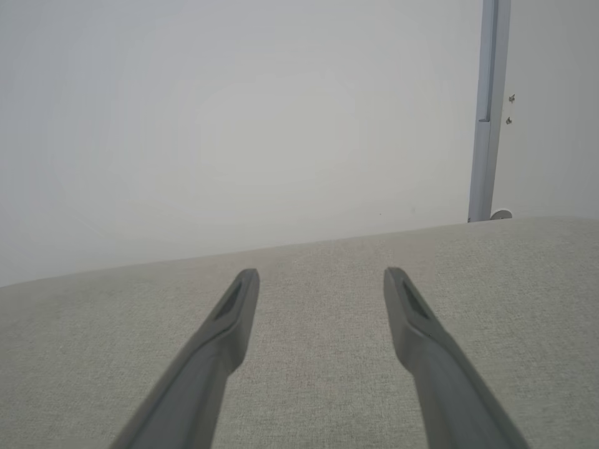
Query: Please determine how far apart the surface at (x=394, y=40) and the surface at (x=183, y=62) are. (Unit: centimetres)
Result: It comes to 34.3 cm.
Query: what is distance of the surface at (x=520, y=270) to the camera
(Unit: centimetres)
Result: Roughly 30.5 cm from the viewpoint.
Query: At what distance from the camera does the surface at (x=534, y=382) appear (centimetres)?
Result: 20.7 cm or so.
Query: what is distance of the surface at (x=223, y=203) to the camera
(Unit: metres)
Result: 0.620 m, roughly.
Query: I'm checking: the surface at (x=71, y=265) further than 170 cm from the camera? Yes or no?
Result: no
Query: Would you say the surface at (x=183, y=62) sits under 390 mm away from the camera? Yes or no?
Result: no
